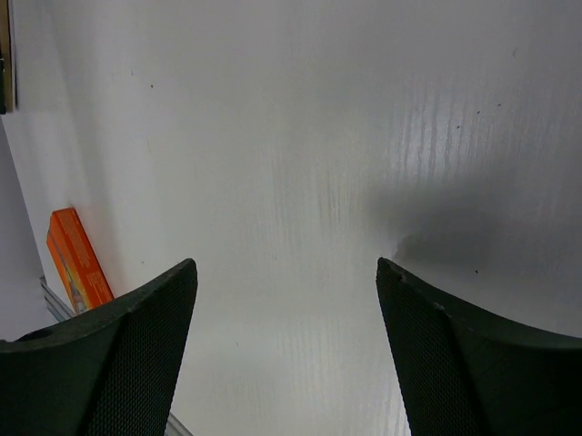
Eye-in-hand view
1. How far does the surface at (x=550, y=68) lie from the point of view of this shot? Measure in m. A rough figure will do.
The depth is 0.10 metres.
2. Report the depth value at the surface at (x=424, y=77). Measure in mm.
Somewhere near 126 millimetres.
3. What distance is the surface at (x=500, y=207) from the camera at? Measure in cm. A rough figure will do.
Around 12 centimetres.
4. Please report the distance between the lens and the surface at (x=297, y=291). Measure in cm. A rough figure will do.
The surface at (x=297, y=291) sits about 20 centimetres away.
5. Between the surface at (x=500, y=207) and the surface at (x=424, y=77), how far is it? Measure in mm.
53 millimetres
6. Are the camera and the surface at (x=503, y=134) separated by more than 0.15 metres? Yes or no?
No.
